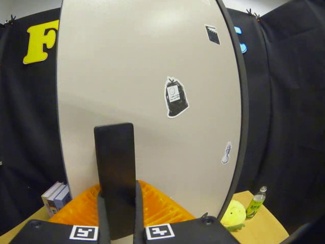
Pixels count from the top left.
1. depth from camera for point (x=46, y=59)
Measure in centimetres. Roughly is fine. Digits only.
66
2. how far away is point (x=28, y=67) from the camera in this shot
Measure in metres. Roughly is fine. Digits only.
0.64
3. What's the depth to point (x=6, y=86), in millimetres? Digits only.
606
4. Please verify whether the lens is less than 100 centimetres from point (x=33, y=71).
Yes
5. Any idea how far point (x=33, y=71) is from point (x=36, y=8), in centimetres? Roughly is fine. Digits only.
59
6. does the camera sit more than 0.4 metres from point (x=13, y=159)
Yes
